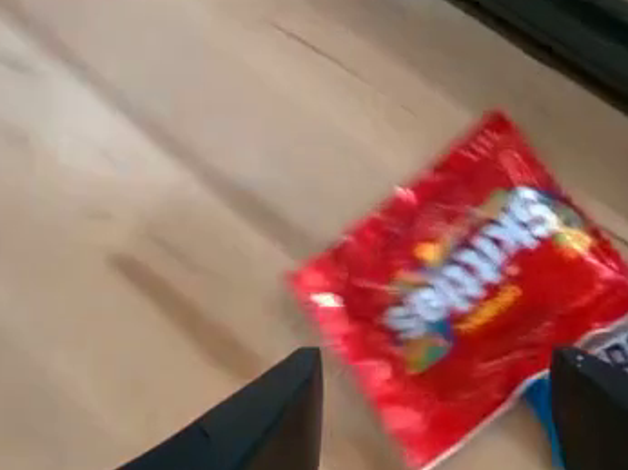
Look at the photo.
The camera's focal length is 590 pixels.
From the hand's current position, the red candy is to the right.
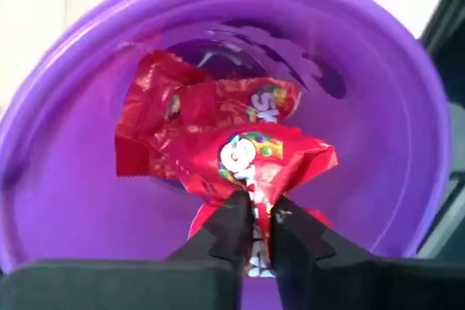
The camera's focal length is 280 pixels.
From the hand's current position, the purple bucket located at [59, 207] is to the left.
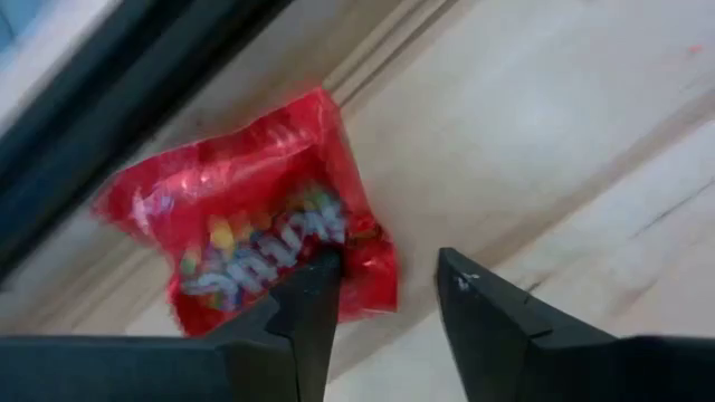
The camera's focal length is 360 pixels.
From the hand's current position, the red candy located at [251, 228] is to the left.
